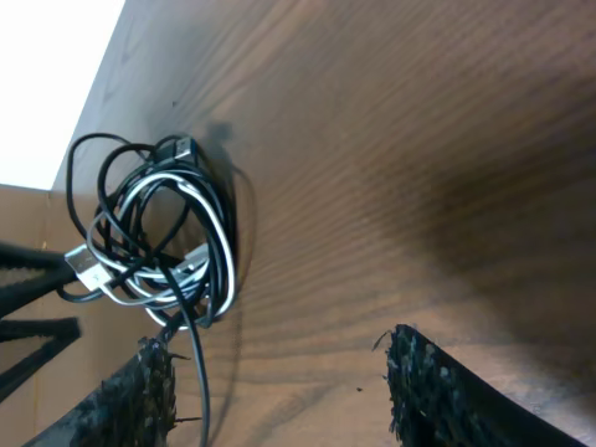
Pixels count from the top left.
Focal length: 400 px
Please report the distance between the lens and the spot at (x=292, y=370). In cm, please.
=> Its depth is about 19.3 cm.
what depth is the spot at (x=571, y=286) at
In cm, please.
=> Estimated at 11.2 cm.
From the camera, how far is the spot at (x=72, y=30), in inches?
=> The depth is 22.4 in.
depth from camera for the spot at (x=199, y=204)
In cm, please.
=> Maybe 24.5 cm.
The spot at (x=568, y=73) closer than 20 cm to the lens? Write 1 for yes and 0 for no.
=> 1
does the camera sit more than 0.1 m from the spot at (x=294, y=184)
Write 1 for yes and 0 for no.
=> 1
